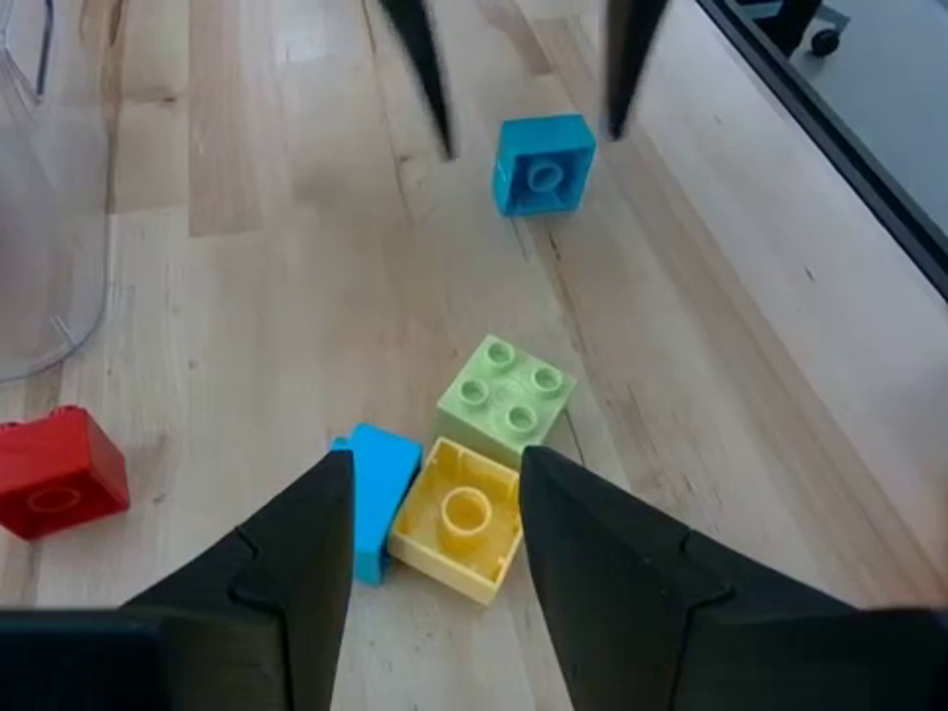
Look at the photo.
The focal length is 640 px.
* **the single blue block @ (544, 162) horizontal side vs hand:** right
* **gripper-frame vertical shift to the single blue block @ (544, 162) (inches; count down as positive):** -1.7
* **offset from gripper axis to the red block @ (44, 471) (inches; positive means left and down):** [3.9, 1.1]
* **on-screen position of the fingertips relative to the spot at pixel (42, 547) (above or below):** above
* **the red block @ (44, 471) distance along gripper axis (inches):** 2.0
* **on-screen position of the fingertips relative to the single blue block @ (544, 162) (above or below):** below
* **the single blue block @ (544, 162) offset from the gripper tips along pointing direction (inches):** 6.0
